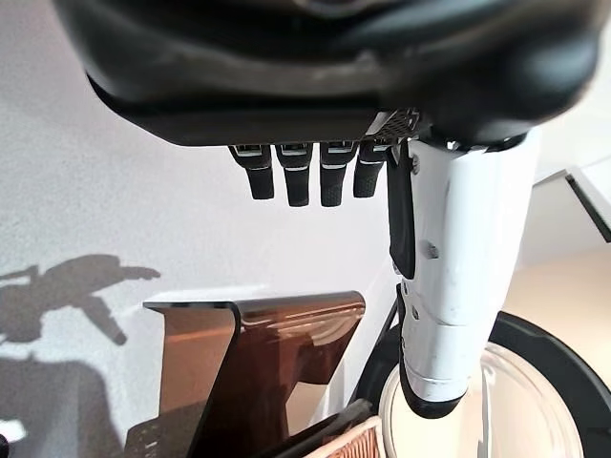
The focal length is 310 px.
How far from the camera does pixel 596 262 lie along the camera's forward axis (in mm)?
875

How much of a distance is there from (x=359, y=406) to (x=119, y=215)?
0.577 metres

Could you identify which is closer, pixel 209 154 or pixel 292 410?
pixel 292 410

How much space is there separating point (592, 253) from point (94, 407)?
130.4cm

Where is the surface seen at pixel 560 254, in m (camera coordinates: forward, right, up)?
(1.005, 0.823, -0.097)

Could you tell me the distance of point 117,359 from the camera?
533 mm

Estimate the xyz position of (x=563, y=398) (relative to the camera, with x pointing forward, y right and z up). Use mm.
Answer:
(419, 350, -241)

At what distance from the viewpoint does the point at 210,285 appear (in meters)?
0.716

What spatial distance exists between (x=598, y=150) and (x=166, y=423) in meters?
1.905

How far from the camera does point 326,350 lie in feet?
1.826

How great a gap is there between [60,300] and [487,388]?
71.4cm

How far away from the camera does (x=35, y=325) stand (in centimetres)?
47.7

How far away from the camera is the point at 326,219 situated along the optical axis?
1115 millimetres

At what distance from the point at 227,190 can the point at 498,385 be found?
0.738 m

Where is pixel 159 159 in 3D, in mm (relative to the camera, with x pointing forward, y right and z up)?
(742, -368, 157)

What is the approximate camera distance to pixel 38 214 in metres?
0.536

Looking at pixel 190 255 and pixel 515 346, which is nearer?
pixel 515 346

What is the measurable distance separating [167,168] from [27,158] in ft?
0.832

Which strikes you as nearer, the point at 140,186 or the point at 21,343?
the point at 21,343

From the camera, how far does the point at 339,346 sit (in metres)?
0.578

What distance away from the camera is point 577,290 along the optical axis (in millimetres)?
824
